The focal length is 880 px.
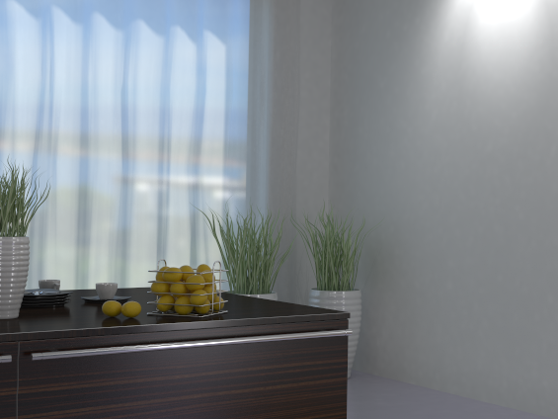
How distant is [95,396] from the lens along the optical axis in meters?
2.51

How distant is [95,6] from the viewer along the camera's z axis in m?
6.11

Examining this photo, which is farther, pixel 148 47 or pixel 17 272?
pixel 148 47

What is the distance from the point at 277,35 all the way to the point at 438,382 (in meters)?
2.93

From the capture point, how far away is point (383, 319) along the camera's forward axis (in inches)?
257

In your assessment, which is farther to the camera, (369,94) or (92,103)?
(369,94)

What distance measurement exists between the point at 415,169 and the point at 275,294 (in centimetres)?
135

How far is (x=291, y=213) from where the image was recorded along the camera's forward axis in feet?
21.6

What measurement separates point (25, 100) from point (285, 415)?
3689mm

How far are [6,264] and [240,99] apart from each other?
4.18 meters

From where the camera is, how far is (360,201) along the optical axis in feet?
22.3

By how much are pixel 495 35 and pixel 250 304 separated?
320 centimetres

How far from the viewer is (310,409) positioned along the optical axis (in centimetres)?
289

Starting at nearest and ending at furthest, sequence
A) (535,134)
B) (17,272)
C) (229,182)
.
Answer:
(17,272)
(535,134)
(229,182)

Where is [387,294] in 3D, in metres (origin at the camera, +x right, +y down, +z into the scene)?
(0.81, 0.64, 6.50)

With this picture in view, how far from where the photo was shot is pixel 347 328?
9.74 ft

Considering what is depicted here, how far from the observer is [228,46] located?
21.6 ft

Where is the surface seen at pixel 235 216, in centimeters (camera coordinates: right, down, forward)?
(-32, 6, 668)

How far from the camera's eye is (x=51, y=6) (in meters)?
5.95

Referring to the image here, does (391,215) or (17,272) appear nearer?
(17,272)

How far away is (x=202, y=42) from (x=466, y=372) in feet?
9.95

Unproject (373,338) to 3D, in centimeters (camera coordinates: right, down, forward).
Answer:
(72, 98, 663)

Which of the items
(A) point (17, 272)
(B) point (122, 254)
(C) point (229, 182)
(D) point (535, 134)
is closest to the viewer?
(A) point (17, 272)
